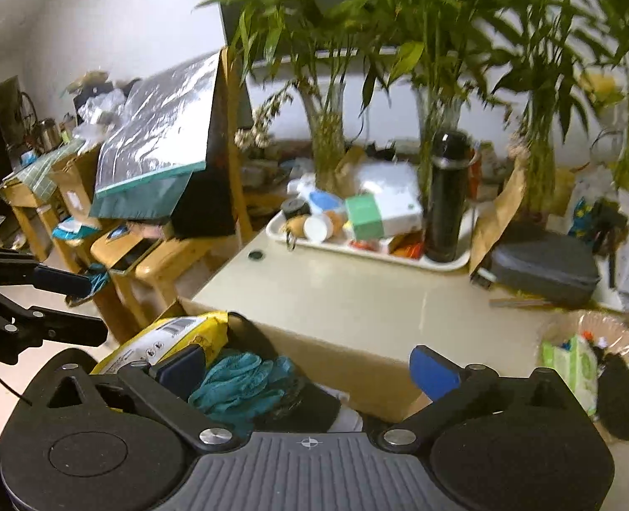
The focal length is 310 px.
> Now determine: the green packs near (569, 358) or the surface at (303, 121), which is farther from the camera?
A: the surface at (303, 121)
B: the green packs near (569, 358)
A: the surface at (303, 121)
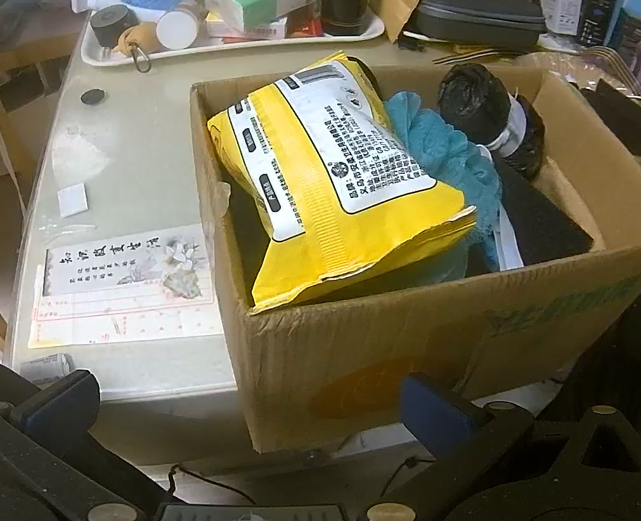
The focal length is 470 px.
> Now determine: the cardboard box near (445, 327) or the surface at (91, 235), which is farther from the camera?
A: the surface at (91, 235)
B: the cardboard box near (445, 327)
A: the surface at (91, 235)
